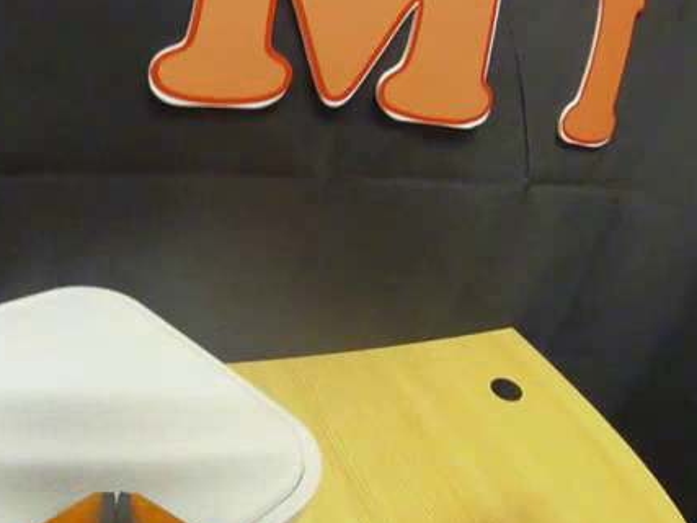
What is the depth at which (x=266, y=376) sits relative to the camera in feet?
2.327

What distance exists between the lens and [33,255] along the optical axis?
0.431 m

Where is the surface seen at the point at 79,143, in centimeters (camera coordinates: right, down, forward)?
(-21.6, -11.5, 38.0)

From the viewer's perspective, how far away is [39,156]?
37.0 cm

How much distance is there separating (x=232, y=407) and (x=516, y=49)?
0.518m

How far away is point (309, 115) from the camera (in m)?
0.469

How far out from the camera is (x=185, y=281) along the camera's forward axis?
53.7cm

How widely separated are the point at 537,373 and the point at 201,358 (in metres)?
0.743

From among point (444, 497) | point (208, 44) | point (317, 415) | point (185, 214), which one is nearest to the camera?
point (208, 44)

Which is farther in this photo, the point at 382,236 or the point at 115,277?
the point at 382,236

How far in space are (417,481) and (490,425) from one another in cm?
17.7

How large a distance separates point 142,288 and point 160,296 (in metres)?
0.026

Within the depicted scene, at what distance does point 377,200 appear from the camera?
1.912 ft

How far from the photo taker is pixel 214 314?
59.4 centimetres

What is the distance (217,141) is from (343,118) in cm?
12.6

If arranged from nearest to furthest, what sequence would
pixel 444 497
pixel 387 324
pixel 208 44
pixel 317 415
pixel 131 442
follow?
1. pixel 131 442
2. pixel 208 44
3. pixel 444 497
4. pixel 317 415
5. pixel 387 324

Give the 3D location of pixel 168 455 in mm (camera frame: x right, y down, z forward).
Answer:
(-79, 107, 226)

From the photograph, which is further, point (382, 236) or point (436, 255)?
point (436, 255)

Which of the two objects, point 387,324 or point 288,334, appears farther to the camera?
point 387,324

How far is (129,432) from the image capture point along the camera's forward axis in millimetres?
232

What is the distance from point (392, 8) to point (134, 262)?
0.377 metres

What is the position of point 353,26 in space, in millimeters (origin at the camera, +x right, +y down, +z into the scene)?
(23, -228, 426)

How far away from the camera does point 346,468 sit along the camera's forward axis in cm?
59.9
